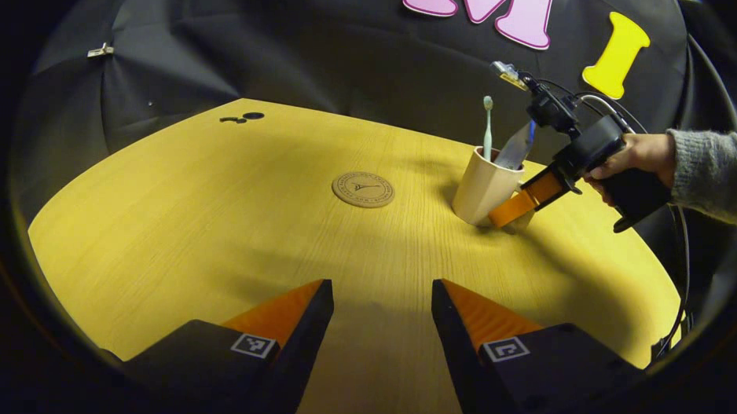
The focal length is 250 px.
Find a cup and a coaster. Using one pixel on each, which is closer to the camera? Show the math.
Cup: pixel (491, 181), depth ≈ 29.3 cm
Coaster: pixel (361, 188), depth ≈ 35.7 cm
Comparison: 29.3 < 35.7
Closer: cup
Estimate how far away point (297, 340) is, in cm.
7.6
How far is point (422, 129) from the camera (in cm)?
65.2
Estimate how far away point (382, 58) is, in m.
0.529
